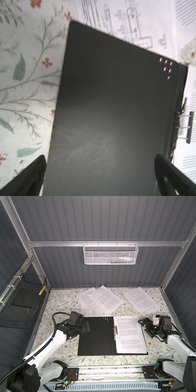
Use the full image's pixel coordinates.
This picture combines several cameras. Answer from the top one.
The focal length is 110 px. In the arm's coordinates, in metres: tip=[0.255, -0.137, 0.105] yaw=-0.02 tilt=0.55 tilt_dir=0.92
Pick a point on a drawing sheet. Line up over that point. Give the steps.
Drawing sheet: at (130, 22)
Where the gripper would land: (79, 129)
Gap right in the picture ~ 0.094 m
Gap up in the picture ~ 0.180 m
Picture right, in the arm's axes = (cos(yaw), sin(yaw)) = (cos(-0.02), sin(-0.02)) = (1.000, -0.020)
Picture up, in the arm's axes = (-sin(yaw), cos(yaw)) = (0.020, 1.000)
Move = gap right * picture right + gap up * picture up = 0.094 * (1.000, -0.020) + 0.180 * (0.020, 1.000) = (0.098, 0.178) m
Goal = tip + move = (0.255, -0.137) + (0.098, 0.178) = (0.353, 0.041) m
Length of the move = sqrt(0.098**2 + 0.178**2) = 0.203 m
Lined up before moving (within 0.02 m)? 0.203 >= 0.02, so no
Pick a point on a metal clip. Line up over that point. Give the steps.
Metal clip: at (190, 127)
Where the gripper would land: (79, 129)
Gap right in the picture ~ 0.267 m
Gap up in the picture ~ -0.022 m
Picture right, in the arm's axes = (cos(yaw), sin(yaw)) = (cos(-0.02), sin(-0.02)) = (1.000, -0.020)
Picture up, in the arm's axes = (-sin(yaw), cos(yaw)) = (0.020, 1.000)
Move = gap right * picture right + gap up * picture up = 0.267 * (1.000, -0.020) + (-0.022) * (0.020, 1.000) = (0.267, -0.027) m
Goal = tip + move = (0.255, -0.137) + (0.267, -0.027) = (0.522, -0.164) m
Length of the move = sqrt(0.267**2 + (-0.027)**2) = 0.268 m
Lined up before moving (within 0.02 m)? 0.268 >= 0.02, so no
